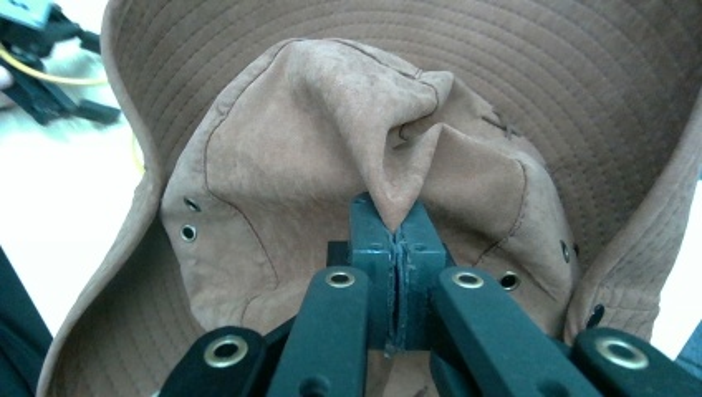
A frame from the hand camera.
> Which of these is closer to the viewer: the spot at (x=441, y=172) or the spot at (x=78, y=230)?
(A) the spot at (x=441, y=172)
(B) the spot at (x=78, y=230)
A
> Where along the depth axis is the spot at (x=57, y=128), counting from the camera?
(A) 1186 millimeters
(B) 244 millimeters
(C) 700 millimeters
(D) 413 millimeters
D
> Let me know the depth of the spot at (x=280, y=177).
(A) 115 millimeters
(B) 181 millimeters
A
